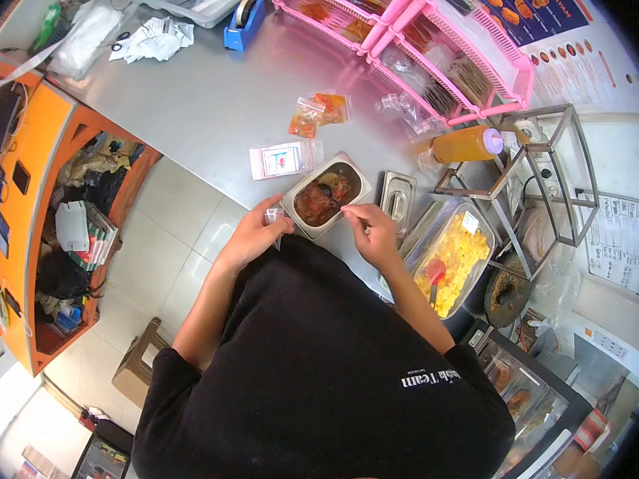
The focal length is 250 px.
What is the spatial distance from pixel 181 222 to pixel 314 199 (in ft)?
3.95

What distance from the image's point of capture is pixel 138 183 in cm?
118.0

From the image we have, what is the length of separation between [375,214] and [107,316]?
214.1cm

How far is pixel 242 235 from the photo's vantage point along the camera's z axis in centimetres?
37.7

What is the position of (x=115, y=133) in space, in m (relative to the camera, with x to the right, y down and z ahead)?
(-0.974, -0.529, 0.795)

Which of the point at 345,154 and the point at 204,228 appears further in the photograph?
the point at 204,228

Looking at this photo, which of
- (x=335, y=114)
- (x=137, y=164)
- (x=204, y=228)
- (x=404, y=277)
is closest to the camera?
(x=404, y=277)

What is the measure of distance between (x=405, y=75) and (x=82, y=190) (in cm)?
193.2

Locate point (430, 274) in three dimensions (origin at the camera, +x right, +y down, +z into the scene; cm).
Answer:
(28.4, 8.7, 57.9)

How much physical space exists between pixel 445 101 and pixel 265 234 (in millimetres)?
625

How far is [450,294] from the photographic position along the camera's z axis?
1.945 ft

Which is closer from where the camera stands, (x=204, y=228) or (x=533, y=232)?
(x=533, y=232)

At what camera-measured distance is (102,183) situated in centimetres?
106.9

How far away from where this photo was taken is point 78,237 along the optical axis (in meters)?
0.91

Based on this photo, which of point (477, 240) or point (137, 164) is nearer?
point (477, 240)

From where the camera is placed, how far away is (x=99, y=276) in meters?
1.18

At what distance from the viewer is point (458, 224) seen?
57.7 centimetres

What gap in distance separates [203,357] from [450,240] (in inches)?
23.80

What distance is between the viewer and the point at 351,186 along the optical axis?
58.1 centimetres

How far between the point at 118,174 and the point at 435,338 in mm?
1686

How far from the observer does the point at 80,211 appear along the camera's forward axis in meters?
0.88

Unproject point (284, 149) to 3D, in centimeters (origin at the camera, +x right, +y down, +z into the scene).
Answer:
(-7.8, -21.1, 54.3)

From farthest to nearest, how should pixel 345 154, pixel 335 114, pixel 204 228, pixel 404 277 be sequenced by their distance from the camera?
pixel 204 228 → pixel 335 114 → pixel 345 154 → pixel 404 277
